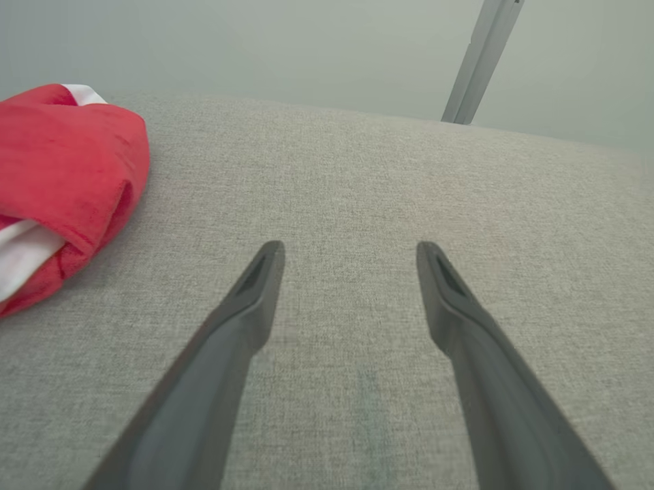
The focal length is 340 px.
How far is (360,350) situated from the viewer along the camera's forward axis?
0.492ft

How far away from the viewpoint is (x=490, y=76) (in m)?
0.613

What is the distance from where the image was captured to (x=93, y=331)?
14.3 cm

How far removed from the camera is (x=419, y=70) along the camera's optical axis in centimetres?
59.5

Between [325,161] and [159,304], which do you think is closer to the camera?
[159,304]

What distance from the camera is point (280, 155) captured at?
0.252m

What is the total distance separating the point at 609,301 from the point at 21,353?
0.967 feet

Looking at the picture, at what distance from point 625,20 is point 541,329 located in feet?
2.414

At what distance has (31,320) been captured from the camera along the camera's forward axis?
5.65 inches

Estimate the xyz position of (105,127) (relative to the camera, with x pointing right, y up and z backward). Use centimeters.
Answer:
(-11.9, 6.4, -17.8)

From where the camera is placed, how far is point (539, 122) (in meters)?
0.690

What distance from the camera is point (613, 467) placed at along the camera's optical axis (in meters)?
0.129

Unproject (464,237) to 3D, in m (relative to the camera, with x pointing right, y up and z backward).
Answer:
(0.088, 0.005, -0.208)

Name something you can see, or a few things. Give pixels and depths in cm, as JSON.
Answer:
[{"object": "metal post", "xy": [483, 60], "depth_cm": 59.1}]

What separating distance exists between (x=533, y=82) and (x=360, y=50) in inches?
14.07

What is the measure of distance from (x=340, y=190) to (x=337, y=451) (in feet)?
0.511

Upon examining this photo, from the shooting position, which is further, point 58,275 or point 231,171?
point 231,171

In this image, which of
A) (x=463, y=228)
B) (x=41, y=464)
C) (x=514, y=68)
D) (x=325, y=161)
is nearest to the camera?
(x=41, y=464)
